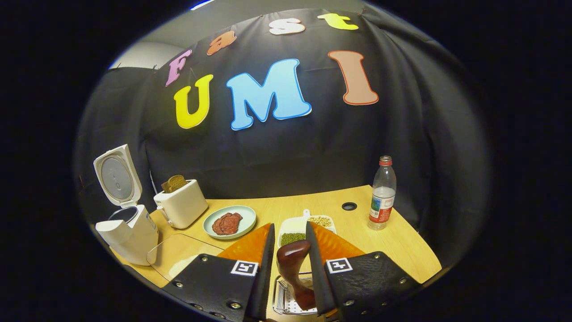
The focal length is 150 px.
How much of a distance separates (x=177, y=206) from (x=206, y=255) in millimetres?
497

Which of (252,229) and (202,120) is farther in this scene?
(202,120)

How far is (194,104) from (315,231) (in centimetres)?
80.6

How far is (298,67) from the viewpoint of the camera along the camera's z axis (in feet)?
1.461

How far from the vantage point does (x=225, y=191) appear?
2.188ft

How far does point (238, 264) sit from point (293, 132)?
510 millimetres

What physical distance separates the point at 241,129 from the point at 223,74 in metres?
0.353

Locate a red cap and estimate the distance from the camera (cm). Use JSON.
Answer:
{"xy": [386, 163], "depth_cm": 26.4}

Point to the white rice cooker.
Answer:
[125,228]

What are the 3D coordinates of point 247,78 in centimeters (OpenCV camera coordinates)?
(-17.0, -41.5, 49.9)

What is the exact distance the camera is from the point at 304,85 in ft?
1.524

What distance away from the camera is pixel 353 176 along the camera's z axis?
1.779 ft

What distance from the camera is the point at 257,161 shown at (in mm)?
590

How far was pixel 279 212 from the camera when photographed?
50.7 cm

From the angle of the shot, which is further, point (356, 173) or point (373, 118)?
point (356, 173)

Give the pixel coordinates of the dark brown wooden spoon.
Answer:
(292,268)

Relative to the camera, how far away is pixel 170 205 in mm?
366

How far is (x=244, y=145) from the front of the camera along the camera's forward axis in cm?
57.9

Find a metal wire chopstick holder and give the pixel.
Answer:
(282, 300)

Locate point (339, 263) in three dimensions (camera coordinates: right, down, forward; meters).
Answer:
(0.032, 0.069, 0.062)

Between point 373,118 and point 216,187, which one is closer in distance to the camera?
point 373,118
